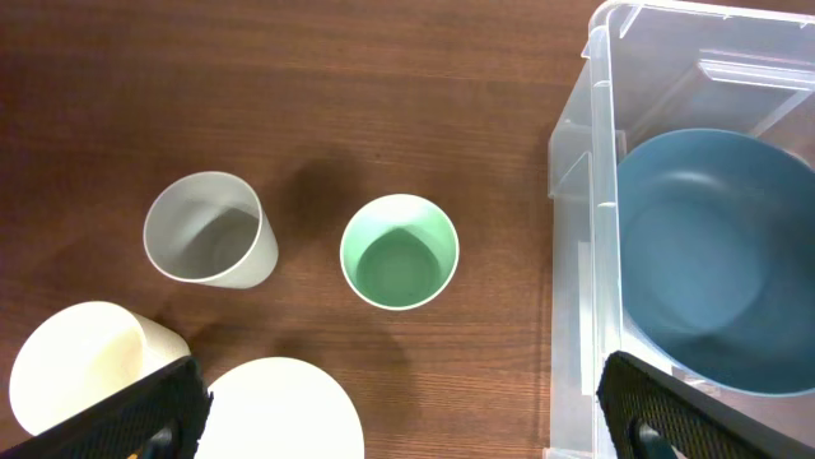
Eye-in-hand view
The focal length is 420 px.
The container at (694, 65) — depth, in millimetres? -> ~301 mm
How close are the fingertips to the blue bowl at (717, 191), distance-wise, in millimetres? -> ~395 mm
Ignoring left-right and up-down, how far ahead of the fingers along the approach axis is the green cup at (400, 240), in millimetres? -> ~233 mm
Left of the end effector or right of it, where's the container at (694, 65)? -> Right
Right or left: which way to slide the gripper toward the white cup at (210, 244)? -> Left
How far should the hand move laterally to line up with the green cup at (400, 240), in millimetres? -> 7 mm left
how far away is the white cup at (210, 244) from the camera in this shot
I need it in millimetres. -> ~341 mm
